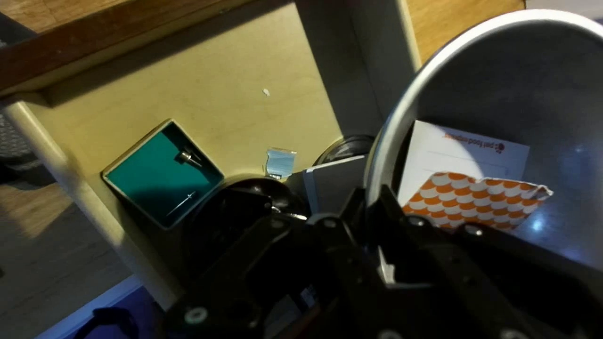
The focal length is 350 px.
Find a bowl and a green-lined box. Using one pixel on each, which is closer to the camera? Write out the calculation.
Bowl: pixel (514, 89), depth ≈ 18.7 cm
Green-lined box: pixel (155, 174), depth ≈ 29.1 cm
Compare the depths: 18.7 < 29.1
Answer: bowl
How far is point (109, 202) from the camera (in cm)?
24.1
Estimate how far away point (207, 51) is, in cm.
29.8
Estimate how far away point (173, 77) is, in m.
0.290
